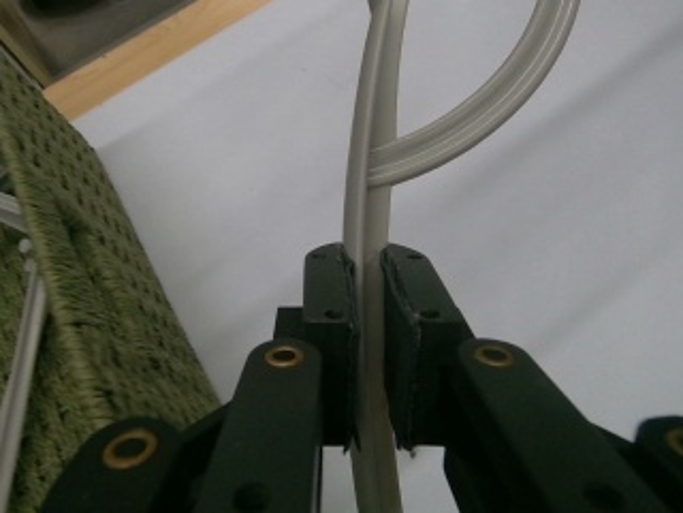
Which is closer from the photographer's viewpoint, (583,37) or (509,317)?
(509,317)

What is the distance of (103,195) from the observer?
29.1 centimetres

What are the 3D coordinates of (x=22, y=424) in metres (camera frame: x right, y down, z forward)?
(-0.179, 0.094, 0.249)

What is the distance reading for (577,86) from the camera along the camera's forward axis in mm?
317

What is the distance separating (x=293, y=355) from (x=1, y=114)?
22.5 cm

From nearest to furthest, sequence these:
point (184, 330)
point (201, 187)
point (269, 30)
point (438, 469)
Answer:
point (438, 469), point (184, 330), point (201, 187), point (269, 30)

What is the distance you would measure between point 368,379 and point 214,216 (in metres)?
0.249

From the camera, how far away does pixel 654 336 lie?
0.784ft

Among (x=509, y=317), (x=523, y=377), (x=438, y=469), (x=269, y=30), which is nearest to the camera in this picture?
(x=523, y=377)

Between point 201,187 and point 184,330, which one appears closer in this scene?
point 184,330

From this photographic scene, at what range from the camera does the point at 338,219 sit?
0.973 feet

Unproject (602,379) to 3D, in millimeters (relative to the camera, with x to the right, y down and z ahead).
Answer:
(127, 60, 232)

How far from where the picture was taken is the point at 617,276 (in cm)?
25.5

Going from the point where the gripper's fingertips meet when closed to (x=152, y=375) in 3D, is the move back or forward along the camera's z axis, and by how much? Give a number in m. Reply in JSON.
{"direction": "forward", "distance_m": 0.070}

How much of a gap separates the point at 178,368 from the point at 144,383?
49 millimetres

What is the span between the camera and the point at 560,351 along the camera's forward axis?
0.241m

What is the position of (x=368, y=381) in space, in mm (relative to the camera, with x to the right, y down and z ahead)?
(5, 23, 86)

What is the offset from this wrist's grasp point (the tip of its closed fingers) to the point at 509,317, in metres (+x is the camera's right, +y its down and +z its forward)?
(0.086, 0.025, 0.139)

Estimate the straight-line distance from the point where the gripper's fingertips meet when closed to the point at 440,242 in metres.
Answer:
0.174

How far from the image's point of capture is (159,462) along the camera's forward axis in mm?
54

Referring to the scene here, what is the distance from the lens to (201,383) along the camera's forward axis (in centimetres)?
23.8

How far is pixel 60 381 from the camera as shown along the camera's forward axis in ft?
0.870

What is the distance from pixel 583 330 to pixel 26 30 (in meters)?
1.897

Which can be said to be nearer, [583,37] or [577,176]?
[577,176]

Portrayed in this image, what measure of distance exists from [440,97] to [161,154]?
0.690ft

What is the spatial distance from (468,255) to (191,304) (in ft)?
0.558

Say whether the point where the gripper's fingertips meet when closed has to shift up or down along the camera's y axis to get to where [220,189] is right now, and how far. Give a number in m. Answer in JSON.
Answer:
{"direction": "up", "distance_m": 0.055}
